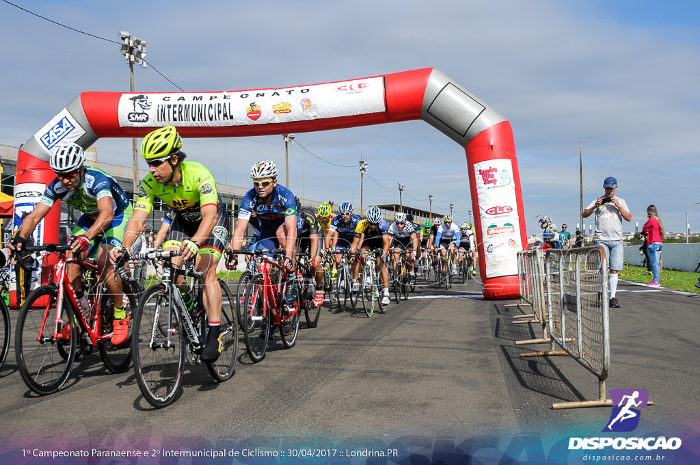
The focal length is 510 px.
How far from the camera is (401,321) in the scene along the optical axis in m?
8.06

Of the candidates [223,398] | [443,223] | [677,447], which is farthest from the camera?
[443,223]

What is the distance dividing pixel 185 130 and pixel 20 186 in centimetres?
369

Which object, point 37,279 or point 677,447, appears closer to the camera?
point 677,447

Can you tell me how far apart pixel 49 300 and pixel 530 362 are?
439 cm

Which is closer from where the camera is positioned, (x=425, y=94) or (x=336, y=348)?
(x=336, y=348)

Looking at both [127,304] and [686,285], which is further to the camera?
[686,285]

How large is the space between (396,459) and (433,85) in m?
9.44

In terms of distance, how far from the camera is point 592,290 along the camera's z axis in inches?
155

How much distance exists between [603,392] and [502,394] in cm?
71

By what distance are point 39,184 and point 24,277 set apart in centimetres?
211

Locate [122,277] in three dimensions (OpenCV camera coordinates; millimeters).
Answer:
(-2124, 417, 4727)

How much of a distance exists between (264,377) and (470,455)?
238 cm

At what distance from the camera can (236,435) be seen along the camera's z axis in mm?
3100

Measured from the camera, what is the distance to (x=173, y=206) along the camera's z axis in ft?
15.4

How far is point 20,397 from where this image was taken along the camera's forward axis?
13.4ft

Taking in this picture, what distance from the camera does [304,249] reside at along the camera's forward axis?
907 cm

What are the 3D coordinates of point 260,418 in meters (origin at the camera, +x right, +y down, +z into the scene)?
(-0.61, 1.26, 3.44)

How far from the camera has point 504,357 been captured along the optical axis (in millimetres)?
5301

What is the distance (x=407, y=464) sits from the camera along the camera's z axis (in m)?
2.67

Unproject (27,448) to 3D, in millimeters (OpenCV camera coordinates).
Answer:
(-1874, 1258, 2949)

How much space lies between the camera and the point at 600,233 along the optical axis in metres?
8.41

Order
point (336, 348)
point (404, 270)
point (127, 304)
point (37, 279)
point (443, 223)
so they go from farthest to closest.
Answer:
point (443, 223) > point (404, 270) > point (37, 279) > point (336, 348) > point (127, 304)
